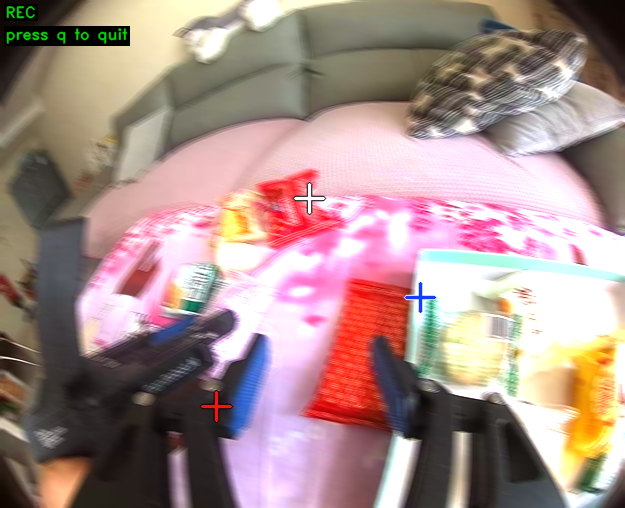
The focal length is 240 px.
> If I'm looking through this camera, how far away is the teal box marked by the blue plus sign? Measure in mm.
~160 mm
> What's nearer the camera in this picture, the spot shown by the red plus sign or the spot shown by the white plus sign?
the spot shown by the red plus sign
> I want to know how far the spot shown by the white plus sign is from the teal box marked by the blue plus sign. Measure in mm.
~152 mm
